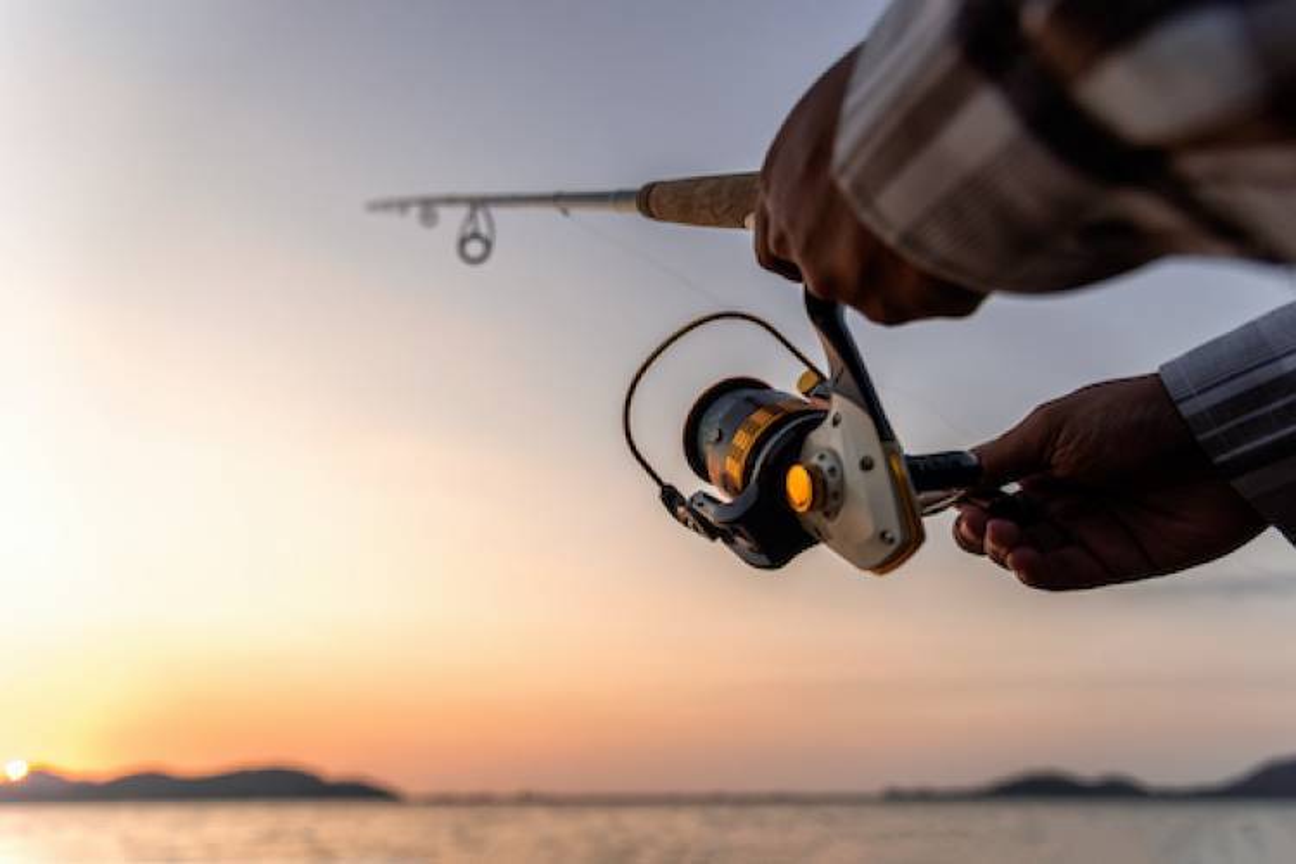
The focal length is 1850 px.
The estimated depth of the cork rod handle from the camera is 39.6 inches.
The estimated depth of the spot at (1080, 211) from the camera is 24.8 inches.
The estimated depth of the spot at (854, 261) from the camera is 28.0 inches.
